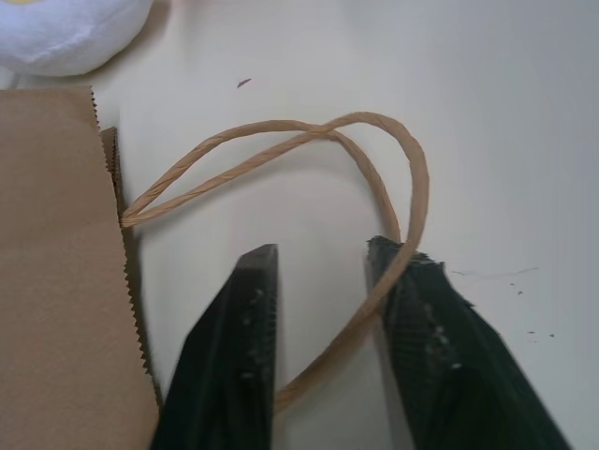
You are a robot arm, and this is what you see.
between the surface at [52, 211] and the surface at [320, 368] which is further from camera
Reply in plain English.
That's the surface at [52, 211].
Q: distance between the surface at [112, 143] and the surface at [320, 368]? Reply in plain English.
It comes to 12.9 centimetres.
For this image, determine the depth of the surface at [196, 17]. Reply in plain English.
18.5 centimetres or so.
Depth of the surface at [313, 233] from the viewer? Reply in plain English.
Estimated at 11.2 centimetres.
